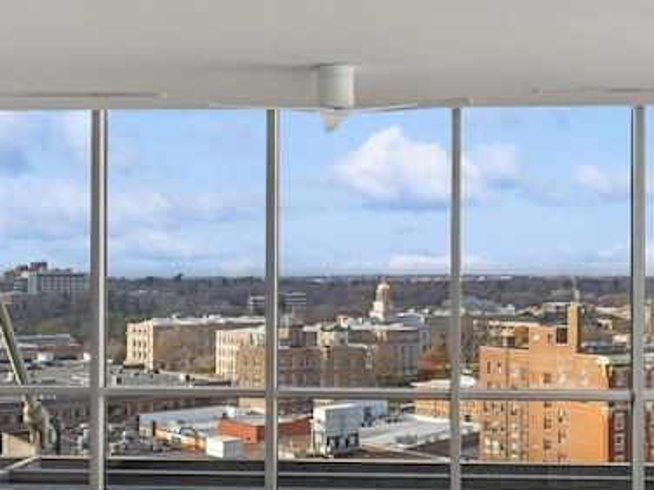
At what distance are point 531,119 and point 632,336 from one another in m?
1.36

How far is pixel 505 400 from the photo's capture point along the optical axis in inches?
207

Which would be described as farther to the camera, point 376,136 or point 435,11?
point 376,136

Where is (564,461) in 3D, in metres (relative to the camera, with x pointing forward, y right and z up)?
(5.23, 1.36, -1.24)

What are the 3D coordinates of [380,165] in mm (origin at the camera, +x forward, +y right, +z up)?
(5399, 308, 456)

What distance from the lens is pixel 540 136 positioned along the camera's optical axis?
527 cm

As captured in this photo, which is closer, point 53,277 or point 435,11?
point 435,11

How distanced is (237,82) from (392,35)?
103 centimetres

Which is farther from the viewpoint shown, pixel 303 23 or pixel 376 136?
pixel 376 136

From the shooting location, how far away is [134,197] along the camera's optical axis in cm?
553

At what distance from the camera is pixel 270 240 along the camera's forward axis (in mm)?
5402

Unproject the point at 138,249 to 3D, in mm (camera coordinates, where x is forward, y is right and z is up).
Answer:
(5538, -1104, -28)

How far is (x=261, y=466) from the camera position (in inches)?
213

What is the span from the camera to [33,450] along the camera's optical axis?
5550 millimetres

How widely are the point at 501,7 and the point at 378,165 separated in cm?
225

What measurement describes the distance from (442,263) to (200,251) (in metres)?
1.41

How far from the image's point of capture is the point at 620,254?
5.21 metres

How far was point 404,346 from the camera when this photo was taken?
5365 mm

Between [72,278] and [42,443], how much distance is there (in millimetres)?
990

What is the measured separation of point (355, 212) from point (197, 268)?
985mm

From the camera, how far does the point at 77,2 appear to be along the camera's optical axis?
3.21 meters
